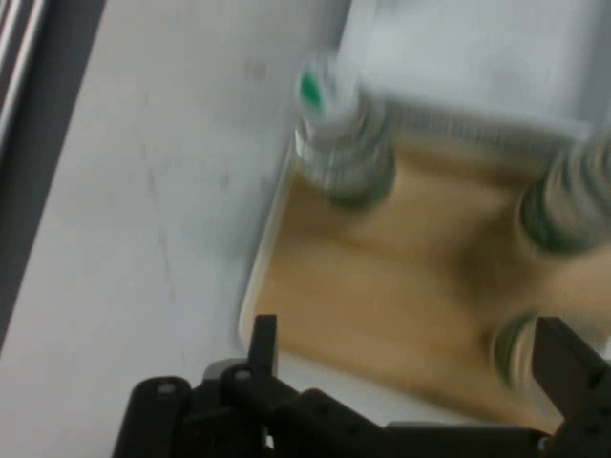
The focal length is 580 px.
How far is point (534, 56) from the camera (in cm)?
45.0
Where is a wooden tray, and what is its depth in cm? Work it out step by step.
Position in the image: (393, 293)
Endpoints: (270, 217), (555, 311)
Apparent size = √((555 − 270)² + (311 − 217)²) = 300 px
Real size ≈ 22.3 cm
Distance from the camera = focal length × real size ÷ apparent size = 580 × 22.3 ÷ 300 = 43.1 cm
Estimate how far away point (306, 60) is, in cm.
48.3
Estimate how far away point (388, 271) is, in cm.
44.3
